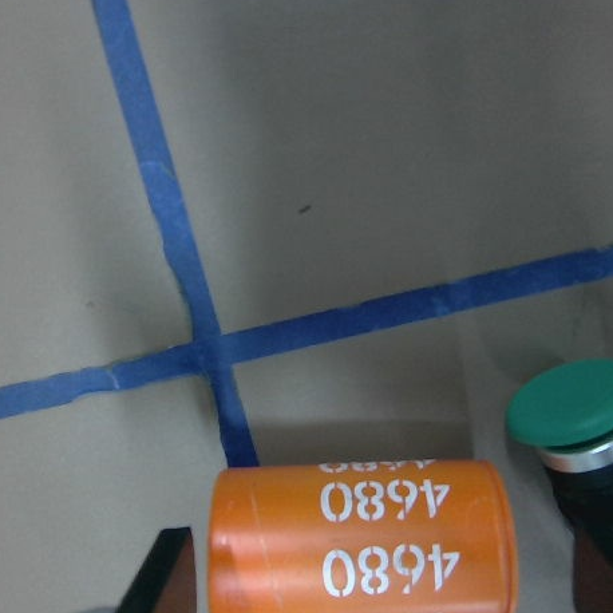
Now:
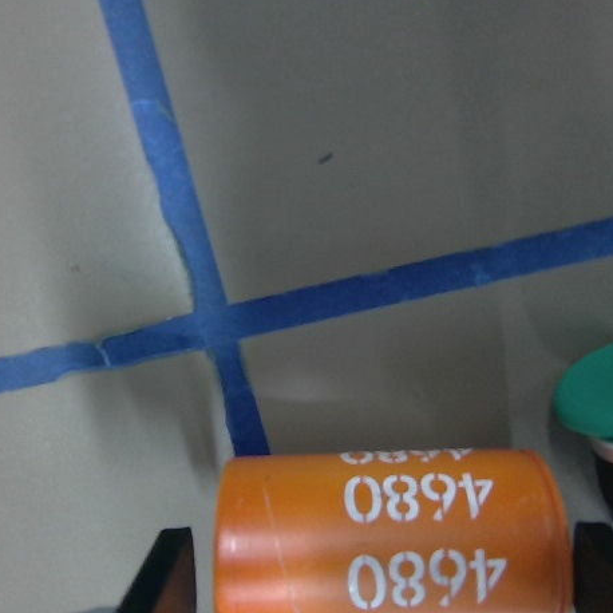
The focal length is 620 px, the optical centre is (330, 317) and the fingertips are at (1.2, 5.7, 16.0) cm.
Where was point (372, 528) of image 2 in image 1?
[344, 526]
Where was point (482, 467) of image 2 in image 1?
[441, 474]
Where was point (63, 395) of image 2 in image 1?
[77, 415]
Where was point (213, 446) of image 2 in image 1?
[209, 459]
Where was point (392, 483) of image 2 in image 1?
[362, 488]
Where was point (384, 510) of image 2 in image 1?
[355, 511]
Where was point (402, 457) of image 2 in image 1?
[373, 466]
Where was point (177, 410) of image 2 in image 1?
[177, 427]
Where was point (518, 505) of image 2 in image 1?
[471, 506]
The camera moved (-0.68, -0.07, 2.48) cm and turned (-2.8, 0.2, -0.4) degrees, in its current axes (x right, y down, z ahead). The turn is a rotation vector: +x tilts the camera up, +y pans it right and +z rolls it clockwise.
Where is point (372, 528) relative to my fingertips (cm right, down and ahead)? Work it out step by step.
Same point in image 1: (344, 526)
Lens distortion: small
Corrected for the turn = (344, 526) rotated by (2.8, -0.2, 0.4) degrees = (340, 493)
Parallax in y = 493 - 528 = -35 px
Pixels from centre = 493 - 317 = 176 px
Depth = (focal length * move down - pixels from centre * move ahead) / parallax = (620 * (-0.07) - 176 * 2.48) / (-35) = (-43.4 - 436.48) / (-35) = -479.88 / (-35) = 13.7 cm
Right of the camera = (x - centre x) * depth / focal length = (372 - 330) * 13.7 / 620 = 0.9 cm
Down from the camera = (y - centre y) * depth / focal length = (528 - 317) * 13.7 / 620 = 4.7 cm
From the fingertips = (right, down, depth) - fingertips = (0.9, 4.7, 13.7) - (1.2, 5.7, 16.0) = (-0.3, -1.0, -2.3) cm
If I closed now, would that point be between the fingertips? maybe
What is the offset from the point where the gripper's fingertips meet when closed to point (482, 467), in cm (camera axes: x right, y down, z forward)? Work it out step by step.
Same point in image 1: (441, 474)
Lens distortion: small
Corrected for the turn = (441, 474) rotated by (2.8, -0.2, 0.4) degrees = (437, 443)
Parallax in x = 437 - 482 = -45 px
Pixels from centre = 437 - 330 = 107 px
Depth = (focal length * move right - pixels from centre * move ahead) / parallax = (620 * (-0.68) - 107 * 2.48) / (-45) = (-421.6 - 265.36) / (-45) = -686.96 / (-45) = 15.3 cm
Right of the camera = (x - centre x) * depth / focal length = (482 - 330) * 15.3 / 620 = 3.8 cm
Down from the camera = (y - centre y) * depth / focal length = (467 - 317) * 15.3 / 620 = 3.7 cm
From the fingertips = (right, down, depth) - fingertips = (3.8, 3.7, 15.3) - (1.2, 5.7, 16.0) = (2.6, -2.0, -0.7) cm
If I closed now, would that point be between the fingertips? no
